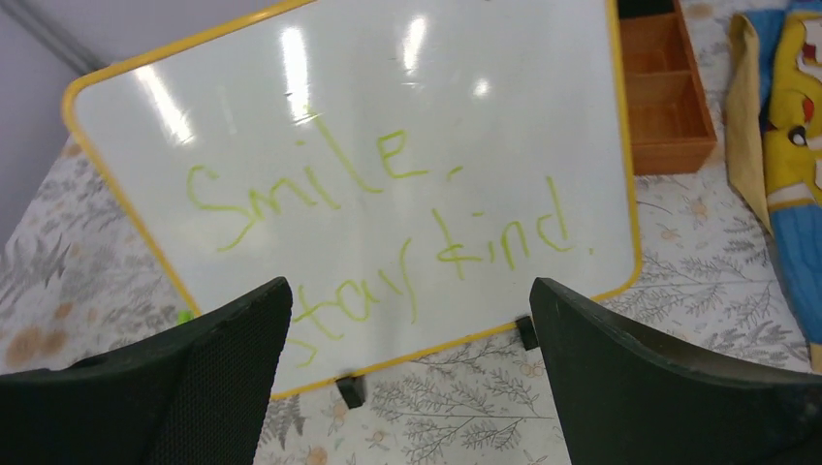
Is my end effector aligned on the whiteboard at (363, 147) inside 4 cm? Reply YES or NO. NO
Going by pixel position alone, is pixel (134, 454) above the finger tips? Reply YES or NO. NO
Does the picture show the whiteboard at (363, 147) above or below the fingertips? above
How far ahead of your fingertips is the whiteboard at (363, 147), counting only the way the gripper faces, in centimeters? 14.4
